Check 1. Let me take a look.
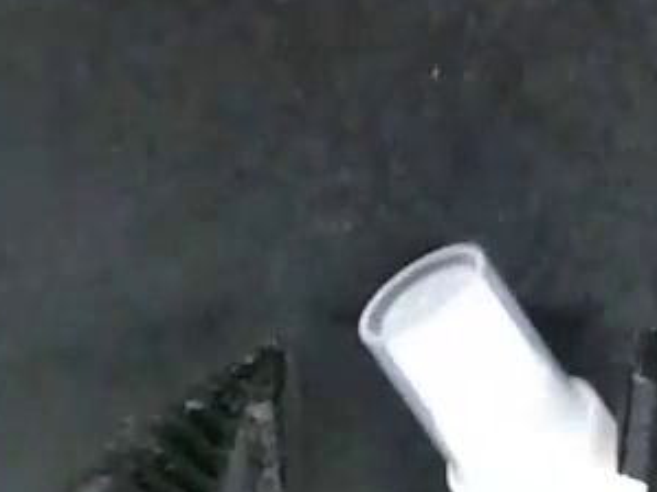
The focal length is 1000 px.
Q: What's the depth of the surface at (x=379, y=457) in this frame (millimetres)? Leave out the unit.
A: 145
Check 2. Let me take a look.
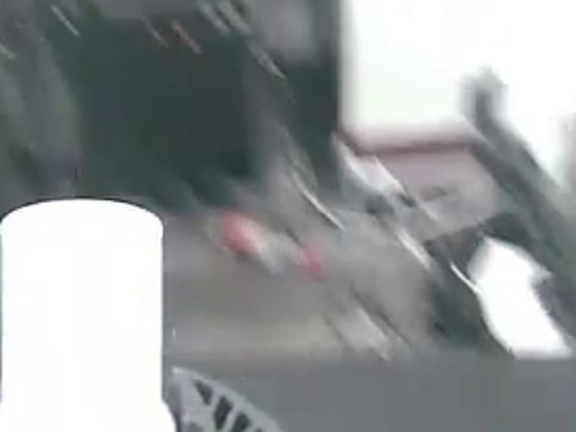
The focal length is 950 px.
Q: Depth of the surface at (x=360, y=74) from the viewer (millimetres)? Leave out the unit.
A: 1730
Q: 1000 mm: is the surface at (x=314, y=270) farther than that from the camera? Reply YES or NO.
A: YES
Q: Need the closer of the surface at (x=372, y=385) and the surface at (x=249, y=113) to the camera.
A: surface at (x=372, y=385)
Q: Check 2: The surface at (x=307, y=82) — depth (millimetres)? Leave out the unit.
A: 1729
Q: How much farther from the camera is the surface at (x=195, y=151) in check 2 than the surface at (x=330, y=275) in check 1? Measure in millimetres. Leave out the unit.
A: 1664
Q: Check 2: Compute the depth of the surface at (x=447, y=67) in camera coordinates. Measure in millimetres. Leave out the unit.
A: 1691
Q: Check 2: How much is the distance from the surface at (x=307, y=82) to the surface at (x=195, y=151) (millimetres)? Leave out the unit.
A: 248
